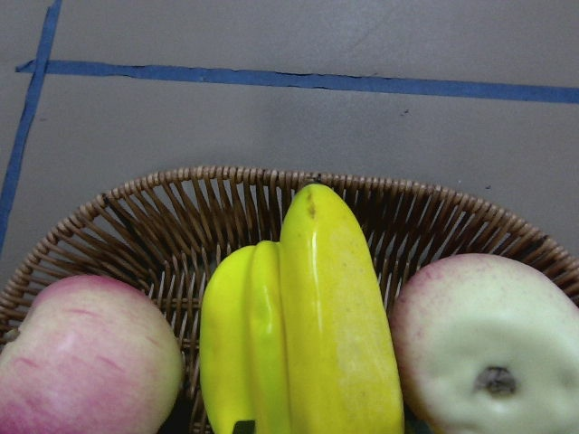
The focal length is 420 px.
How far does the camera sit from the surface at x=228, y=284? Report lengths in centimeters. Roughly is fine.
approx. 17 cm
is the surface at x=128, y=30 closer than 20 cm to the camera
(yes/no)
no
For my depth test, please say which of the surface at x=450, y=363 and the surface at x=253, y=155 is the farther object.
the surface at x=253, y=155
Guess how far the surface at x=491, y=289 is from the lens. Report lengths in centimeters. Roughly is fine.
approx. 16 cm
